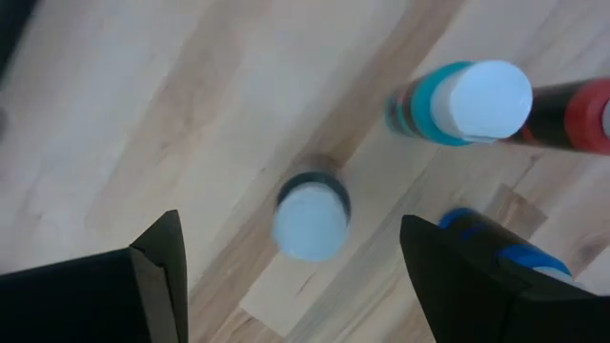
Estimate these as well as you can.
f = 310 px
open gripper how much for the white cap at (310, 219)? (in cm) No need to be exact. About 3 cm across.
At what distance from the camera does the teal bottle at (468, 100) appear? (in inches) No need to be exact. It's 4 in away.
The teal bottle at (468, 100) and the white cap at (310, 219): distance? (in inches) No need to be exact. roughly 3 in
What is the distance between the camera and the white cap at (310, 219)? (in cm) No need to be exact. About 11 cm from the camera.
